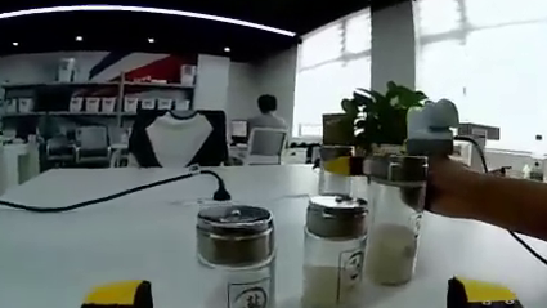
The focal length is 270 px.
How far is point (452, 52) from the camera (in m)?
2.20
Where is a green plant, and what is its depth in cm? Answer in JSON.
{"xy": [375, 115], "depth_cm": 97.3}
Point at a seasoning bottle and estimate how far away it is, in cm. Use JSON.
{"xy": [337, 218], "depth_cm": 17.9}
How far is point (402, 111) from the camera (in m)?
0.90
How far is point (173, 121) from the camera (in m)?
1.15
